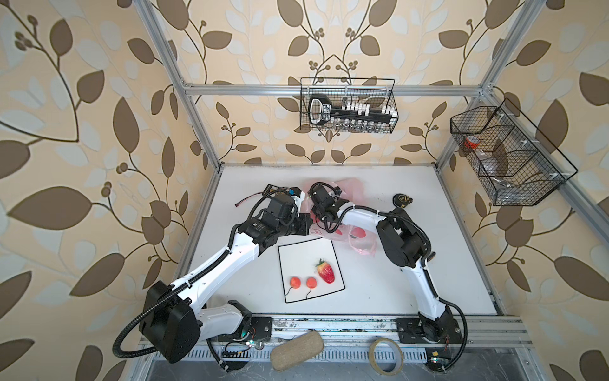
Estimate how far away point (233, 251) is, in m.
0.509
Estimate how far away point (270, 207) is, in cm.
60.7
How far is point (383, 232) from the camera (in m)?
0.571
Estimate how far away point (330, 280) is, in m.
0.824
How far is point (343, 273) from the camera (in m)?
0.870
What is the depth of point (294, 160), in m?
1.245
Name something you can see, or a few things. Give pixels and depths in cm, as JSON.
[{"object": "small red fake cherry", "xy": [311, 282], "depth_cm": 81.5}, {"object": "red fake strawberry", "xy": [326, 272], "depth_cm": 82.8}]
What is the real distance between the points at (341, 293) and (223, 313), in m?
0.401
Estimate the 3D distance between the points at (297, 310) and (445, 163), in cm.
101.8
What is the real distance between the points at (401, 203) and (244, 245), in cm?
75.6
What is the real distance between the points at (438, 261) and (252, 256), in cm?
71.5
